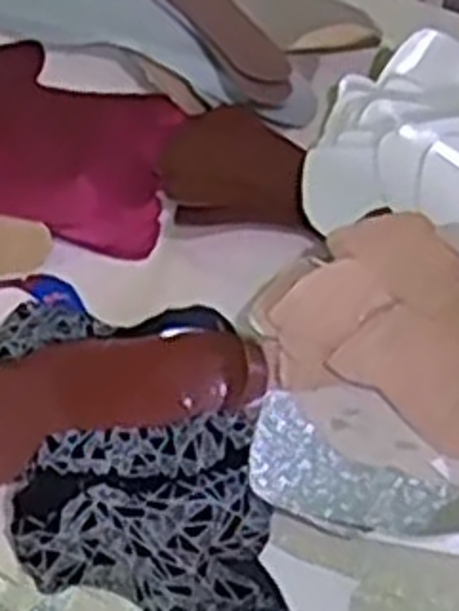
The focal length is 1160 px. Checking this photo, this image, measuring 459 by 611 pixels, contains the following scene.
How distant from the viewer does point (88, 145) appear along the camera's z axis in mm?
867

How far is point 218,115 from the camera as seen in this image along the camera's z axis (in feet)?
2.902

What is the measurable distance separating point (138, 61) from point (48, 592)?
1.385 ft

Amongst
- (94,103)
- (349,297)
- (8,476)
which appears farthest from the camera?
(94,103)

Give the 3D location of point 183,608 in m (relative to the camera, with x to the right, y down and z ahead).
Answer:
(-0.028, 0.185, 0.714)

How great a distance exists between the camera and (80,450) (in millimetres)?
734

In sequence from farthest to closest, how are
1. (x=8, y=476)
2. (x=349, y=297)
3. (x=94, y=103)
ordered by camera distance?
(x=94, y=103) → (x=349, y=297) → (x=8, y=476)

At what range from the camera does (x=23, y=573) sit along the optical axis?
71.7 cm

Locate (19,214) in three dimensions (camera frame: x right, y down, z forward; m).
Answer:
(-0.153, -0.067, 0.836)

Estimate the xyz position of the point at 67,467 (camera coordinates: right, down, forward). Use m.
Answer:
(-0.102, 0.102, 0.729)

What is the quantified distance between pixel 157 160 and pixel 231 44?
4.78 inches

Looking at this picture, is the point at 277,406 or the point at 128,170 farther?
the point at 128,170

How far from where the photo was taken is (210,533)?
73.5 cm

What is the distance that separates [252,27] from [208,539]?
43.2 cm

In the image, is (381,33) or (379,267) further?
(381,33)

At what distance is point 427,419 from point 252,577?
0.543 feet

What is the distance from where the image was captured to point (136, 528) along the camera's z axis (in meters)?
0.728

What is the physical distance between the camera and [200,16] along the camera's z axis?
0.931m

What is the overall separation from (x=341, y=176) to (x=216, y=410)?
0.757ft

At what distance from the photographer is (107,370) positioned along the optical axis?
755 millimetres

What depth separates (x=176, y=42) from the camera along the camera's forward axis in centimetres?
91.1

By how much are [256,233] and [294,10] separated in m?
0.218

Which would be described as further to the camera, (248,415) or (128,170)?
(128,170)
